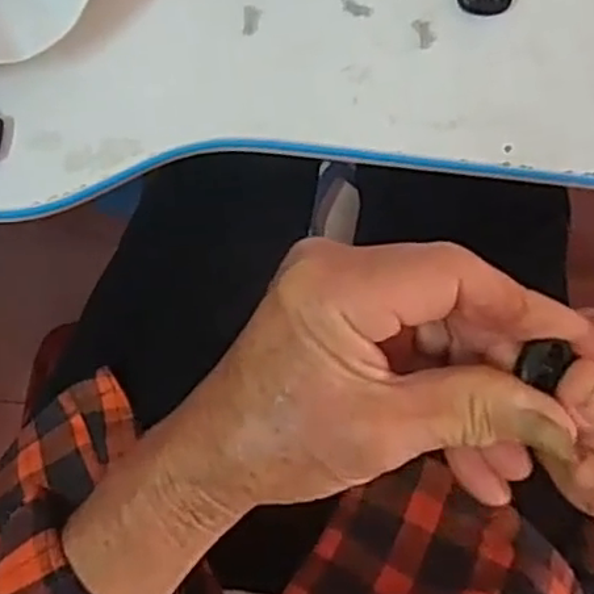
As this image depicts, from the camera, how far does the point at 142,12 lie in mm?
296

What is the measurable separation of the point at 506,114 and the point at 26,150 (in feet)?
0.648

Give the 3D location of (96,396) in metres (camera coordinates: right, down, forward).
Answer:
(-0.108, 0.053, 0.414)

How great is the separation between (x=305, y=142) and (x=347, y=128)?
0.059 feet

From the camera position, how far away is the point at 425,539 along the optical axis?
439mm

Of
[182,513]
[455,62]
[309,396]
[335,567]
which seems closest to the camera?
[309,396]

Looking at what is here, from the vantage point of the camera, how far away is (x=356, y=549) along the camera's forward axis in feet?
1.400

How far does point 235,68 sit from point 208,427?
144mm

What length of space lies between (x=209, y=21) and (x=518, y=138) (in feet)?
0.448

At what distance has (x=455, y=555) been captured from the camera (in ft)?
1.441

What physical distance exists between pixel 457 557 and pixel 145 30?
31.0 centimetres

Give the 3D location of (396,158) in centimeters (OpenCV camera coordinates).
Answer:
(3.9, -5.8, 32.2)

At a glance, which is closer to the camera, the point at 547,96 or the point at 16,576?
the point at 16,576

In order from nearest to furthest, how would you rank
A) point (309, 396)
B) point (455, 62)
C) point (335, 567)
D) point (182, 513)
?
point (309, 396) < point (182, 513) < point (455, 62) < point (335, 567)

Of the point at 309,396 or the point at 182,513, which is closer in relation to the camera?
the point at 309,396

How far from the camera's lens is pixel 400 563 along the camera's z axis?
43.1 cm

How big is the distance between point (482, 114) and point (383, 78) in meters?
0.045

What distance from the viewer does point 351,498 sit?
1.488 feet

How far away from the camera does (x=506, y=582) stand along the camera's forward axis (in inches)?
16.99

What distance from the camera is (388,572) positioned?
0.426 meters

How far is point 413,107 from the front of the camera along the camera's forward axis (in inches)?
12.70

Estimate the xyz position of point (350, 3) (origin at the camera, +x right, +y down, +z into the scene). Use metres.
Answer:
(0.022, -0.121, 0.313)
